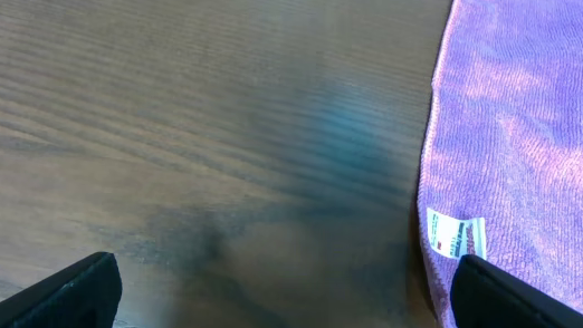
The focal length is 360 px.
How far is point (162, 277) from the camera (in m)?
0.163
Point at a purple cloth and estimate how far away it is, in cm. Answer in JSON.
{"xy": [529, 156], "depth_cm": 21.5}
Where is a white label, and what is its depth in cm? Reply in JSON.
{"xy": [457, 237], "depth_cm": 18.5}
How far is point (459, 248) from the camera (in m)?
0.182
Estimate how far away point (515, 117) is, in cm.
22.8
